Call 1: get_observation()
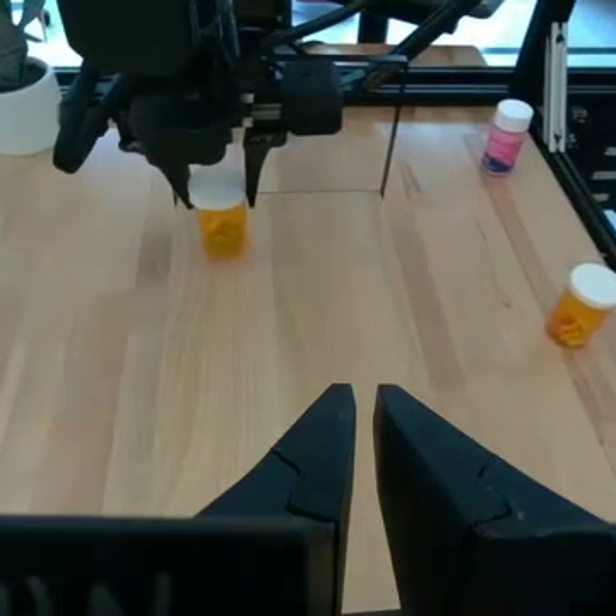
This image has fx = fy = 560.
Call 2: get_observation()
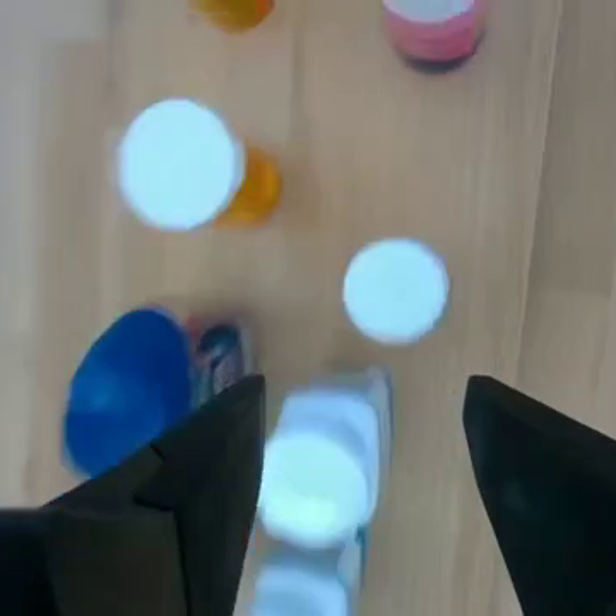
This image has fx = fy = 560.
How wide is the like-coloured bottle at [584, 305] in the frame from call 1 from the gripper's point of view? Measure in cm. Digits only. 4.4
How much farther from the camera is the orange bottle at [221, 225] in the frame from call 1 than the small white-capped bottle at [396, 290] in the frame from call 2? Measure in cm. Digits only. 27.7
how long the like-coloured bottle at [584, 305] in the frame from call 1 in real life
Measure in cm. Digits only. 7.5
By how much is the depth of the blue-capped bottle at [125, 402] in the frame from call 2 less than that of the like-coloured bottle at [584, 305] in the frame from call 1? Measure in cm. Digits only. 27.3
